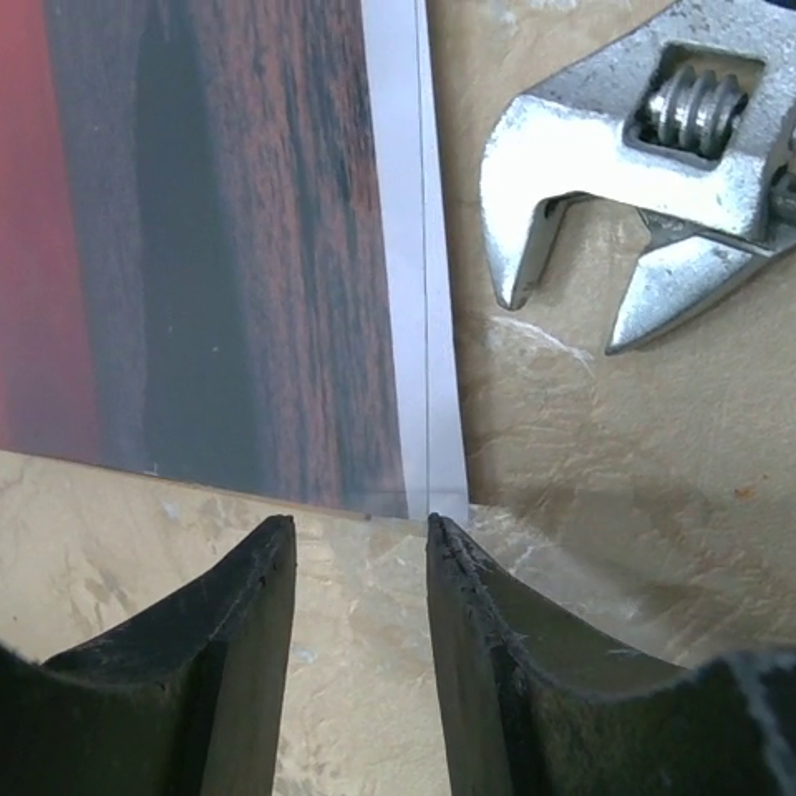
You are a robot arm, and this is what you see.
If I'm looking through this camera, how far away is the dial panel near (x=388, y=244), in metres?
Dial panel not found.
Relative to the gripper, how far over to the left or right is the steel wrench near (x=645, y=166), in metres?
Right: 0.046m.
